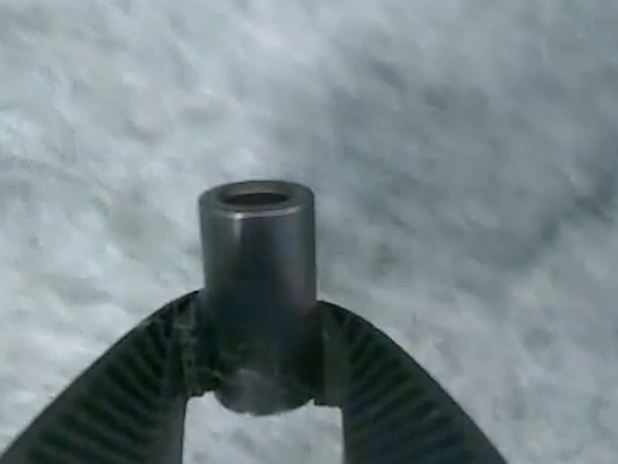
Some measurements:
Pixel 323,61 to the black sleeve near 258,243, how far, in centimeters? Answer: Roughly 4.2 centimeters in a straight line.
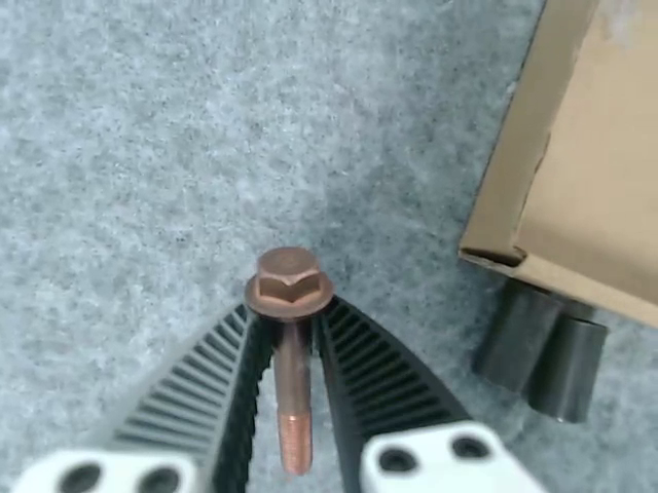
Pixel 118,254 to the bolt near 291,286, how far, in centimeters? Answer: Roughly 7.9 centimeters in a straight line.
